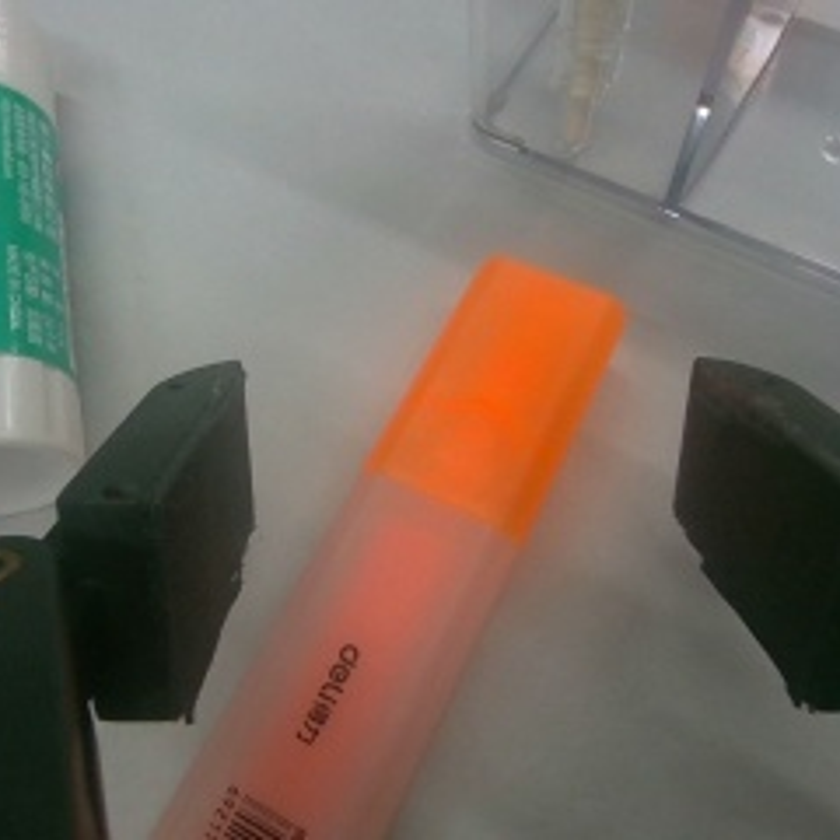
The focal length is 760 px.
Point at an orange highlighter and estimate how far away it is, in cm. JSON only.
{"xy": [306, 761], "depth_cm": 8.8}
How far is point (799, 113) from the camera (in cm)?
14.3
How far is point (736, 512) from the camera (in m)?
0.09
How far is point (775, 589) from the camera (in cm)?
7.9
